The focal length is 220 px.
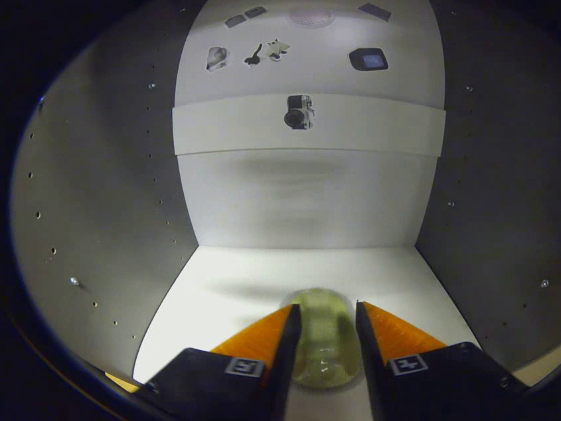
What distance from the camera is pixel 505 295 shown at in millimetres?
94

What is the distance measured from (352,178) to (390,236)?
0.378 feet

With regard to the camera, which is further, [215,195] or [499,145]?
[215,195]

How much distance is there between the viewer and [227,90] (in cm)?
21.1

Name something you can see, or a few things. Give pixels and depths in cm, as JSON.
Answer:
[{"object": "white cabinet floor", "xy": [231, 285], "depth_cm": 24.7}, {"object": "white cross strip", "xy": [377, 129], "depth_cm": 21.0}]

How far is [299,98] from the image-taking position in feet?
0.677

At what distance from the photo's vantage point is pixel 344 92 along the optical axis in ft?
0.648

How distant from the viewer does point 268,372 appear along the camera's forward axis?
0.065m

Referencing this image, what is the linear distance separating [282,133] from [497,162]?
0.223 meters

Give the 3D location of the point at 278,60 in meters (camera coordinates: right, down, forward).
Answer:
(-0.015, -0.191, 0.188)

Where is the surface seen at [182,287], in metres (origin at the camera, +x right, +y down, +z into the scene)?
(-0.130, 0.108, 0.242)

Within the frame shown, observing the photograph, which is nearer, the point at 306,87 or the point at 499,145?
the point at 499,145

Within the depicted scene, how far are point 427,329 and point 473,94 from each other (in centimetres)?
28.7

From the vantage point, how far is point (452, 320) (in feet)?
0.482

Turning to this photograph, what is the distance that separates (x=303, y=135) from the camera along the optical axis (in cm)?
22.6

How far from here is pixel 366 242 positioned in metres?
0.283

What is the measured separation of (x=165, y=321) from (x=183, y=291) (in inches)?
2.17

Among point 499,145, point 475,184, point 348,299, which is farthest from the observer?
point 348,299
